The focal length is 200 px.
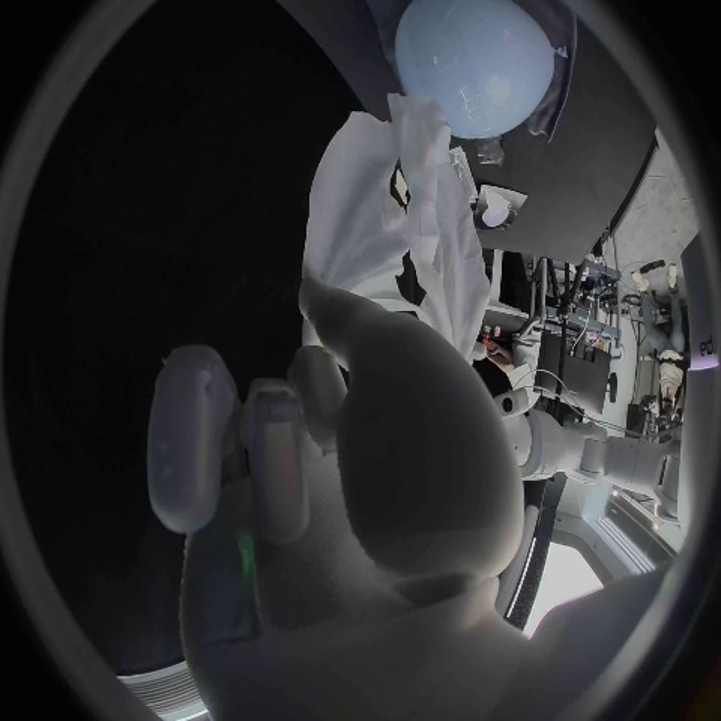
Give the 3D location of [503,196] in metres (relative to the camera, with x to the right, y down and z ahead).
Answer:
(0.398, -0.349, 0.388)

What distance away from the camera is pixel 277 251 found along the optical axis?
1.712 ft

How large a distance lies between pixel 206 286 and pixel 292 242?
0.889 feet

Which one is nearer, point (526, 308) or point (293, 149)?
point (293, 149)

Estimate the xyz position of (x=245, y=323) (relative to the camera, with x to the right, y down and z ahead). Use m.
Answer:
(-0.286, -0.075, 0.485)

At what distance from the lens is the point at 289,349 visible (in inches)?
24.25

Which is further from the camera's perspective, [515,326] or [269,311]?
[515,326]

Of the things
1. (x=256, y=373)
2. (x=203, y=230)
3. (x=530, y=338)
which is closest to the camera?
(x=203, y=230)

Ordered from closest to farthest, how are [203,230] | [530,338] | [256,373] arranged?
[203,230]
[256,373]
[530,338]

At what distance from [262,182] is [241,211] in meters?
0.091

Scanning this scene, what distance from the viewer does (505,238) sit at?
0.535 m

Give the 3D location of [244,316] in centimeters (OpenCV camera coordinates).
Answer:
(-28.8, -9.0, 47.8)

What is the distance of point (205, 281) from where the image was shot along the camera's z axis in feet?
1.253

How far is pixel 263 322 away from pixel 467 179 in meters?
0.623

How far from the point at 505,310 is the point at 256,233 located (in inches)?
63.02

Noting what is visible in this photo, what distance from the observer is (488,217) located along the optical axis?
1.539ft

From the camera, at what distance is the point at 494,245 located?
1.950ft

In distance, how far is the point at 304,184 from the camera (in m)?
0.527

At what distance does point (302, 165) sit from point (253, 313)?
0.391 metres

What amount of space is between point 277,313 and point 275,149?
386mm

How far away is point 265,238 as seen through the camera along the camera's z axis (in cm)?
48.3

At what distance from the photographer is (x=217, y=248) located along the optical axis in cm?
39.0

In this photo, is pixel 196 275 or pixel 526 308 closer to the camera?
pixel 196 275
